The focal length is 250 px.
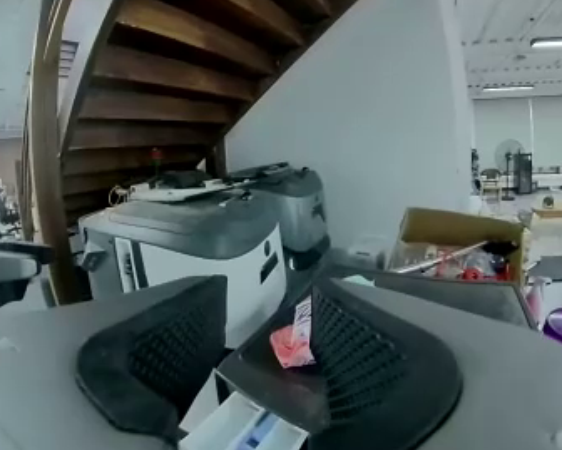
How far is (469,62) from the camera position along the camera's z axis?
3.057 metres

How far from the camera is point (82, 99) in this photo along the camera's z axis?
860 mm

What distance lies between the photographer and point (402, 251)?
3.608 feet

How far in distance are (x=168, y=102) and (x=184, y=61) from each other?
308mm

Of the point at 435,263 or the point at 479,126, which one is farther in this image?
the point at 479,126

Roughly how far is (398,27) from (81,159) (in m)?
2.175

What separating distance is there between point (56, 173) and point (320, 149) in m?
1.637

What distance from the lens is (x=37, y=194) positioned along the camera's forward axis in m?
1.042

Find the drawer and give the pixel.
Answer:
(235, 442)

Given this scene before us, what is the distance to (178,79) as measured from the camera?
3.713ft

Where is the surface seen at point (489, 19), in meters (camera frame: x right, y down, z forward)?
(2.404, -2.083, 1.723)

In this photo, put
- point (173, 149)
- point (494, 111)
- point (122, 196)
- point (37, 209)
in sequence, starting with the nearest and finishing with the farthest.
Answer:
1. point (37, 209)
2. point (122, 196)
3. point (173, 149)
4. point (494, 111)

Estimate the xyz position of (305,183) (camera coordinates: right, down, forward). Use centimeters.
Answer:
(13.2, -22.1, 134.1)

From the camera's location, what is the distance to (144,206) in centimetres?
77.8

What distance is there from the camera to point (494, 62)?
2.880 m

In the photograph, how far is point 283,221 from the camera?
4.368 ft

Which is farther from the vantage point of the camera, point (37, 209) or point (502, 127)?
point (502, 127)

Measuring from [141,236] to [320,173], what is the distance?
1284 mm
